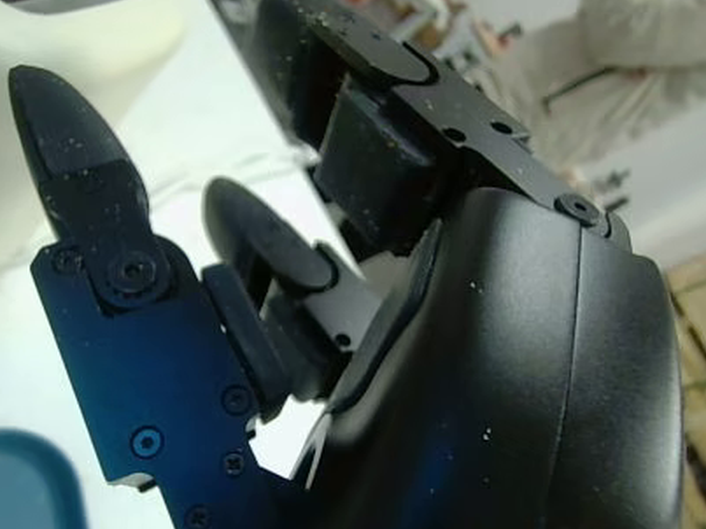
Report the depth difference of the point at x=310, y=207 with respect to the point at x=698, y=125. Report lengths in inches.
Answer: -98.4
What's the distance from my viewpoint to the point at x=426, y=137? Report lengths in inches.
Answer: 3.6
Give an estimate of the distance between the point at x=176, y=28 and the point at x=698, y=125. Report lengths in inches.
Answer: 138.8
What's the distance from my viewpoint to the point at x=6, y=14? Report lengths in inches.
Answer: 4.8
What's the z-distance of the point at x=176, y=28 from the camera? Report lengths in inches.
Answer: 7.2
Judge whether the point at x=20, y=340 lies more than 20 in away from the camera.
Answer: no
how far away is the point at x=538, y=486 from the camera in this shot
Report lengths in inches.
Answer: 2.2
